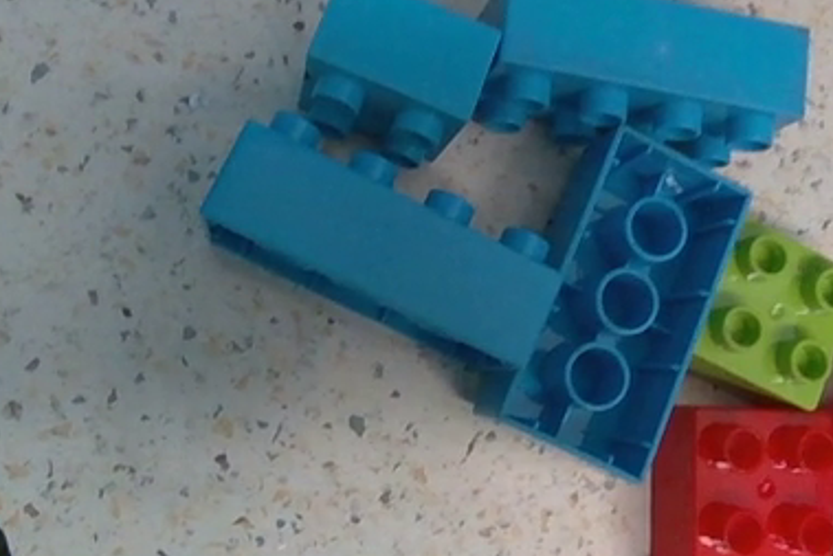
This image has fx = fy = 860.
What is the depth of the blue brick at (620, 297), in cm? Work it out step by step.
True span ≈ 6.2 cm
Edges: (557, 444), (682, 156)
Span in pixels = sqrt((682 - 557)^2 + (444 - 156)^2) = 314 px
Distance from the camera = focal length * true span / span in pixels = 860 * 6.2 / 314 = 17.0 cm
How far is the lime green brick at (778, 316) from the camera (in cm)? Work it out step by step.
True span ≈ 3.3 cm
Edges: (751, 390), (804, 246)
Span in pixels = sqrt((804 - 751)^2 + (390 - 246)^2) = 153 px
Distance from the camera = focal length * true span / span in pixels = 860 * 3.3 / 153 = 18.5 cm
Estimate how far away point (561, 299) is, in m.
0.171
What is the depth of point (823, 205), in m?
0.203
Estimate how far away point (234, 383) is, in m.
0.173
